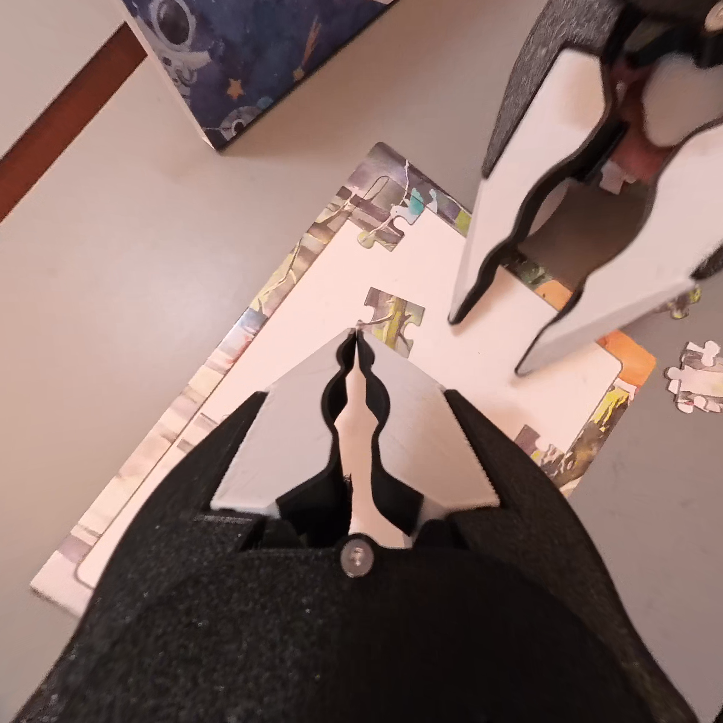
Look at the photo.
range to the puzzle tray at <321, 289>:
17.1 cm
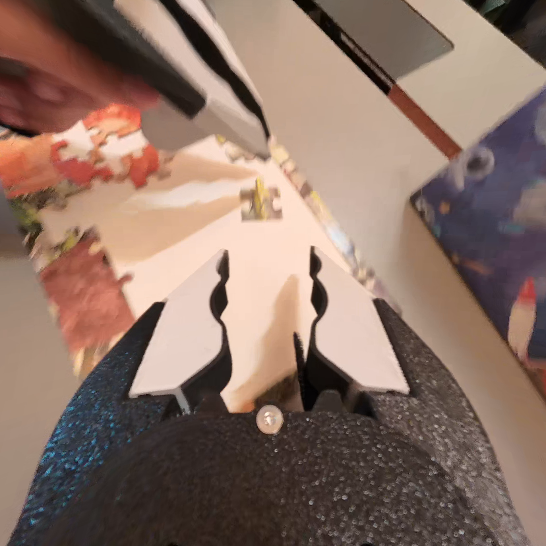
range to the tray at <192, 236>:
18.2 cm
